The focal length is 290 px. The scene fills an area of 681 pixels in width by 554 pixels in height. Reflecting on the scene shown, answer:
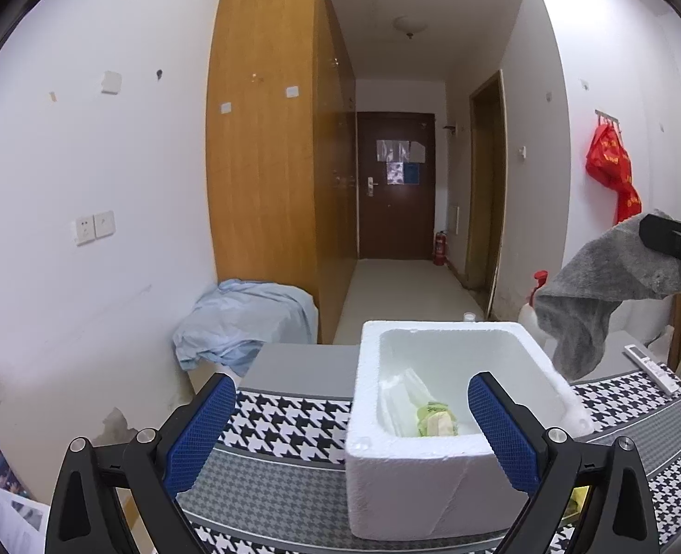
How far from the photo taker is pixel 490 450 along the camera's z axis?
5.00 inches

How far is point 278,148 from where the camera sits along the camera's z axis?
1.251m

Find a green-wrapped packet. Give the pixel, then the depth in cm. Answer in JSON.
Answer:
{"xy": [435, 421], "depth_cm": 23.8}

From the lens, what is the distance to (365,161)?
353.6cm

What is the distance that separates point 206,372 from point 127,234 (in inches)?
25.43

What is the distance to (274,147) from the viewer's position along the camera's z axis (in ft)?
4.107

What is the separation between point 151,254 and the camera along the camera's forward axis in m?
0.976

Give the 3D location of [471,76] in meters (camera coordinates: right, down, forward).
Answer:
(1.259, -2.013, 2.099)

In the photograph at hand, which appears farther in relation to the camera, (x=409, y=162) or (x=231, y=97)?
(x=409, y=162)

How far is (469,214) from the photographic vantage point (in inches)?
103.56

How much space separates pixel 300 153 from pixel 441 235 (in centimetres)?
275.1

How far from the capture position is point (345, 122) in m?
2.430

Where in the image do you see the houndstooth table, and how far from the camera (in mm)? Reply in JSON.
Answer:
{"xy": [279, 421], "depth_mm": 357}

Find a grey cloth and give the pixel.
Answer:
[600,289]

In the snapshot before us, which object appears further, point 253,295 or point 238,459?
point 253,295

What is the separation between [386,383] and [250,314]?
1029mm

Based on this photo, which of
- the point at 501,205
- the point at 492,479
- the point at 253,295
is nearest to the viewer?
the point at 492,479

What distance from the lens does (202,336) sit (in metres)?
1.064

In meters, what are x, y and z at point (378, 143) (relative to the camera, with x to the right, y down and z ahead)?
(0.486, -1.751, 3.441)

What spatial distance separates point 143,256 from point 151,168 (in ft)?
1.176
